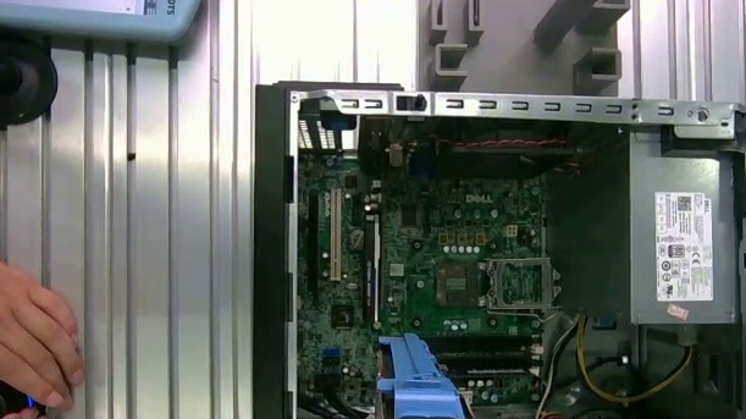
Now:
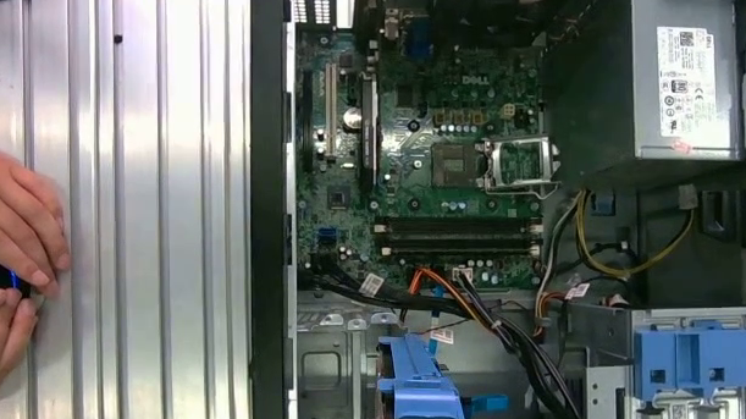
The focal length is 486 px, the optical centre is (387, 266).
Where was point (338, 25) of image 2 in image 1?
[344, 147]
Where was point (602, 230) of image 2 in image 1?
[603, 344]
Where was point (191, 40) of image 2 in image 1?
[201, 158]
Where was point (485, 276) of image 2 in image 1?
[484, 395]
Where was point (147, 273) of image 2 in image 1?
[157, 385]
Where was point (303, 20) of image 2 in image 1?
[309, 146]
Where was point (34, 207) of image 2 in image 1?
[51, 328]
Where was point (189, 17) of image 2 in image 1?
[200, 136]
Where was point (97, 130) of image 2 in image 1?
[110, 247]
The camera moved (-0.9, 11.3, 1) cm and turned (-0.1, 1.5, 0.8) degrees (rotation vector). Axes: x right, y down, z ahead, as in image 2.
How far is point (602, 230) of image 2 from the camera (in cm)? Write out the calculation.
Match in image 1: (603, 344)
Lens distortion: small
With the camera's turn undone = (603, 344) rotated by (0.1, -1.5, -0.8) degrees = (589, 339)
Parallax in y = 339 - 230 = 109 px
Pixels from centre = 339 - 266 = 73 px
Depth = (focal length × move down - pixels from centre × move ahead) / parallax = (486 × 11.3 - 73 × 1) / 109 = (5491.8 - 73) / 109 = 5418.8 / 109 = 49.7 cm
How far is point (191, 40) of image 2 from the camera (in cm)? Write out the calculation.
Match in image 1: (201, 158)
Lens distortion: small
With the camera's turn undone = (201, 158) rotated by (0.1, -1.5, -0.8) degrees = (185, 159)
Parallax in y = 159 - 40 = 119 px
Pixels from centre = 159 - 266 = -107 px
Depth = (focal length × move down - pixels from centre × move ahead) / parallax = (486 × 11.3 - (-107) × 1) / 119 = (5491.8 - (-107)) / 119 = 5598.8 / 119 = 47.0 cm
